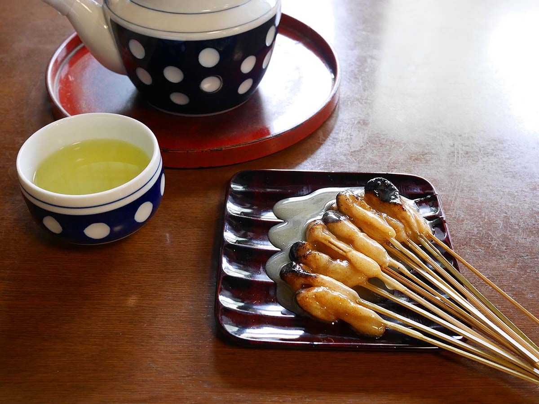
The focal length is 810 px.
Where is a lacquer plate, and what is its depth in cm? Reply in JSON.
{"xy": [255, 248], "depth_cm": 49.7}
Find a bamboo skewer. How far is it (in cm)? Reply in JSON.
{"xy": [449, 326], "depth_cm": 44.0}
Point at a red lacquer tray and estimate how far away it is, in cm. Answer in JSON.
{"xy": [214, 134], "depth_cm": 58.7}
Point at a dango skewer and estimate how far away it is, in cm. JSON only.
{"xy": [361, 279], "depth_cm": 46.6}
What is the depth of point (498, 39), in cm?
74.2
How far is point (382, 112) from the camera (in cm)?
63.7
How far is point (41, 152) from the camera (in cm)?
50.7
